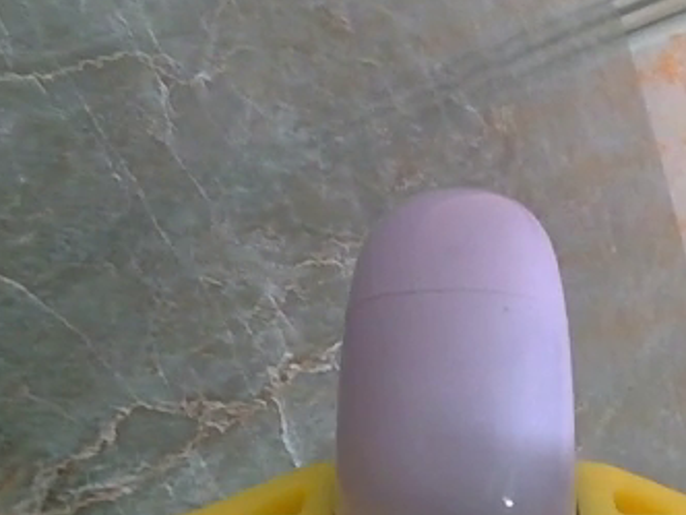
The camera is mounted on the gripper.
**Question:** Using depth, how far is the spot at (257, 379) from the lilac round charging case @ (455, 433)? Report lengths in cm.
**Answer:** 9.6 centimetres

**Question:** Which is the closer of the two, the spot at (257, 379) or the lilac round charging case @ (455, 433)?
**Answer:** the lilac round charging case @ (455, 433)

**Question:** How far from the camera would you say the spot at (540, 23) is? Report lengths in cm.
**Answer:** 40.3 centimetres

